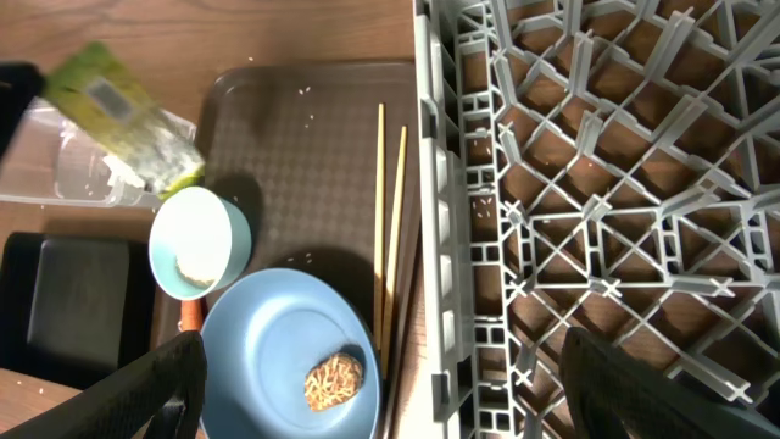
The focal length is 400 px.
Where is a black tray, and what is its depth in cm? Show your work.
Pixel: (77, 281)
Endpoints: (69, 386), (80, 238)
Size in the image = sqrt((80 - 69)**2 + (386 - 238)**2) = 148 px
Actual size ~ 20.2 cm
Distance = focal length * actual size / size in the image = 400 * 20.2 / 148 = 54.6 cm
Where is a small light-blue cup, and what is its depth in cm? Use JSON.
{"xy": [199, 220], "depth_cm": 44.8}
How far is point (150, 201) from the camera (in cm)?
45.2
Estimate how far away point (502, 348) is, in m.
0.32
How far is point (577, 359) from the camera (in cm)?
9.0
